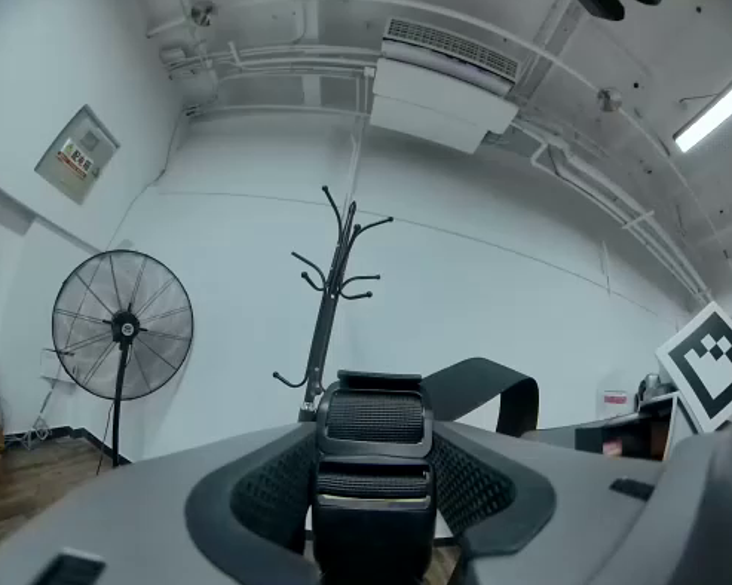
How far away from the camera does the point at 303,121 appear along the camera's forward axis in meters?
1.957

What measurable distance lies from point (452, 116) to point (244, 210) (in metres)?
1.786

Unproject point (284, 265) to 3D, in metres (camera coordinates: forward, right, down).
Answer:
(1.480, -0.551, -0.191)

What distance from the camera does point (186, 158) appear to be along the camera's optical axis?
5.762 ft

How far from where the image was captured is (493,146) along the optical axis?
1.944 m

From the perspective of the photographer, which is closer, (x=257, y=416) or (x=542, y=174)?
(x=257, y=416)

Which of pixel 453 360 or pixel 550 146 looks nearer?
pixel 453 360

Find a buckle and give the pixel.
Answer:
[373, 435]

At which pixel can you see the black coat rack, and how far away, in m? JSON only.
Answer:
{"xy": [330, 311], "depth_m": 0.800}

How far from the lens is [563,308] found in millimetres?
1585

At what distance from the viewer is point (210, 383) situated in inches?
46.96

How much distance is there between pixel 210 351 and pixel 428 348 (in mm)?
1419

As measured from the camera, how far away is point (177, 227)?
4.959 feet

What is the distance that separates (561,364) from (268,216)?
2.613 meters

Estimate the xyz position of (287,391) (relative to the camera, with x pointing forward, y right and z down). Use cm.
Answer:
(122.9, -47.8, 58.6)

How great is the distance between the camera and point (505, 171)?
200.6 centimetres

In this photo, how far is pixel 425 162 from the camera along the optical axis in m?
1.903

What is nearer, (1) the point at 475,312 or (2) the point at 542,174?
(1) the point at 475,312

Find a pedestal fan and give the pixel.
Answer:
(122, 328)

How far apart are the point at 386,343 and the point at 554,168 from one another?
7.197 ft
